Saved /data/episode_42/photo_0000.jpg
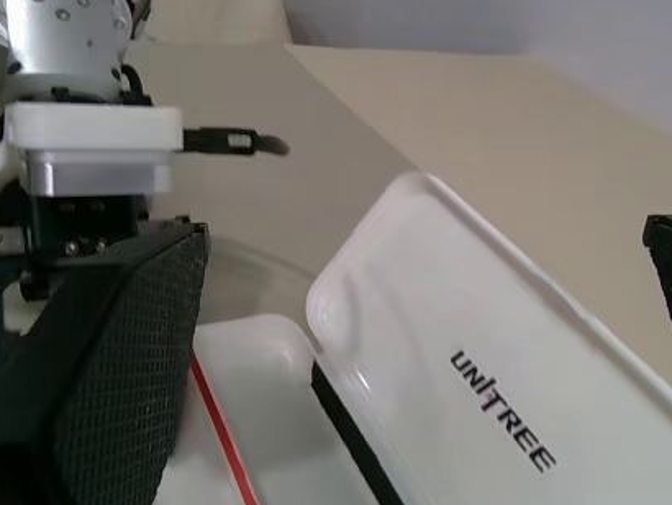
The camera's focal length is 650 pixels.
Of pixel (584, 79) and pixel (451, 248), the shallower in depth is pixel (451, 248).
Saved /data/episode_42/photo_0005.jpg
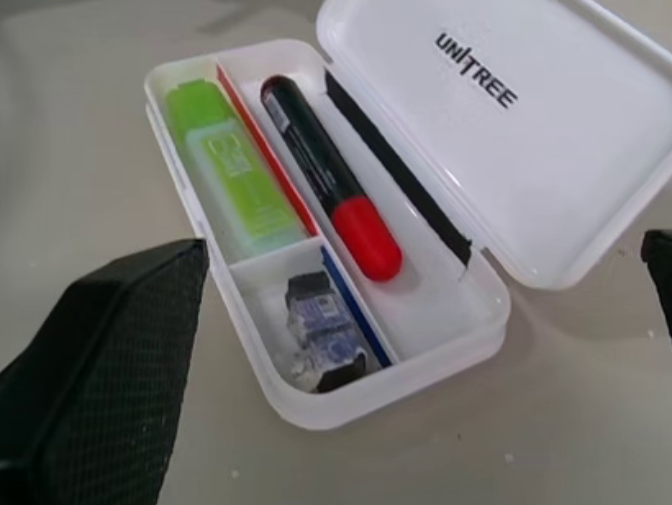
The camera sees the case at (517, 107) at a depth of 0.227 meters.
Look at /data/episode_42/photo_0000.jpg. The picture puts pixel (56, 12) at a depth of 0.262 meters.
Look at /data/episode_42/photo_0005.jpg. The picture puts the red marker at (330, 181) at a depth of 0.263 meters.
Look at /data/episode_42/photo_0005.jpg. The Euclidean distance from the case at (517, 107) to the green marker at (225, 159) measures 0.121 meters.
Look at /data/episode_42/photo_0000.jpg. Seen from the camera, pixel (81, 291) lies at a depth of 0.073 meters.
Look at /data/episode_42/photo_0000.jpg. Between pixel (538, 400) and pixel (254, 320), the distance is 0.163 meters.
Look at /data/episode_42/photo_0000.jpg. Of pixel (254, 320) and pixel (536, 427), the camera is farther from pixel (254, 320).
